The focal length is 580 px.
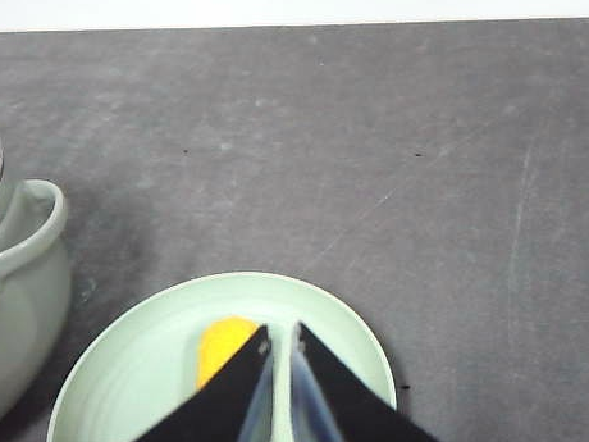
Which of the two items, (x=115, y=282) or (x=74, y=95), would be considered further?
(x=74, y=95)

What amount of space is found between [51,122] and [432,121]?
1.339 feet

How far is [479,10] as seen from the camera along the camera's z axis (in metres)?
0.72

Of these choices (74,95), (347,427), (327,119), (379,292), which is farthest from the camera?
(74,95)

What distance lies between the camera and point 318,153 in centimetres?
54.9

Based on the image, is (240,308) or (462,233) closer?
(240,308)

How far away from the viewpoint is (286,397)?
1.171 feet

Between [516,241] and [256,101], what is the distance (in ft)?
1.04

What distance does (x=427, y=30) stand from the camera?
0.72 meters

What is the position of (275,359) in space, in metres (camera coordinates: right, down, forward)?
(-0.012, 0.091, 0.376)

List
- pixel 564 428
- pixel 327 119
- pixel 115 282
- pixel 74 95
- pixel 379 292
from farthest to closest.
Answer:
1. pixel 74 95
2. pixel 327 119
3. pixel 115 282
4. pixel 379 292
5. pixel 564 428

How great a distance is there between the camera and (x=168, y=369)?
37.6cm

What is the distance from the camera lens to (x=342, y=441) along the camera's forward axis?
0.08 metres

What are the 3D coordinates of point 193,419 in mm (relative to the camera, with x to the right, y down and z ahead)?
(-15, 30, 85)

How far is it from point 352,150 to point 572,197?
19.1cm

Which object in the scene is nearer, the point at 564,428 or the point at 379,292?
the point at 564,428

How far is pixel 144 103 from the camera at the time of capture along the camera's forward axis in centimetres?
64.9

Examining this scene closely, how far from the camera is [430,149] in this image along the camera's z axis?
536 millimetres

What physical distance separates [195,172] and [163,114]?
0.388 ft

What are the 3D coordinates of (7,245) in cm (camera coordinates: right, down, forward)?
(-15.7, 1.3, 31.4)

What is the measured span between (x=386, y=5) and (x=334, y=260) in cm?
42.4

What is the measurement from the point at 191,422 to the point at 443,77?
1.972 ft

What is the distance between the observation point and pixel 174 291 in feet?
1.31
